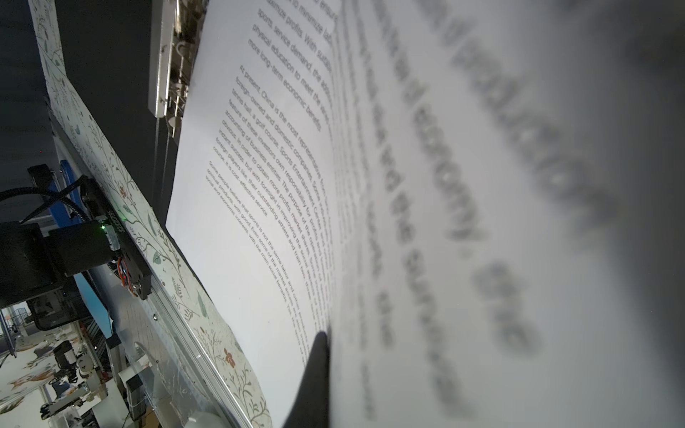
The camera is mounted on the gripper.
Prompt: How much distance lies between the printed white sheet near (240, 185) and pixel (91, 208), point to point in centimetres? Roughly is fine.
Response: about 39 cm

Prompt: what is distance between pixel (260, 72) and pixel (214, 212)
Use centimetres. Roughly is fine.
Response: about 10 cm

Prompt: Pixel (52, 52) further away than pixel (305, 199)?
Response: yes

